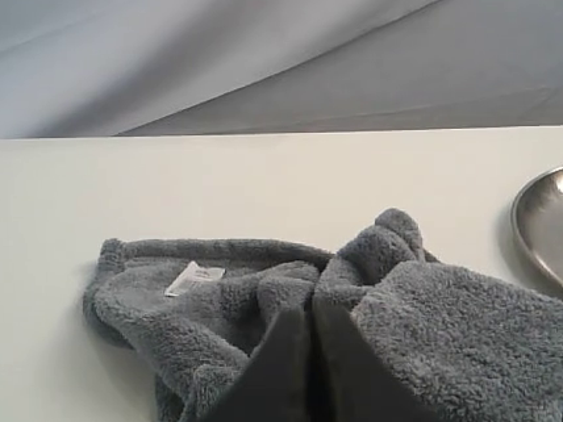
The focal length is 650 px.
depth of the spot at x=347, y=229 (inches) = 20
depth at the spot at x=96, y=313 (inches) = 17
nearer item, the spot at x=507, y=224 vs the spot at x=559, y=37 = spot at x=507, y=224
lens-to-spot at x=226, y=176 distance (inches) = 24
the spot at x=73, y=393 camera distance (inches) = 15
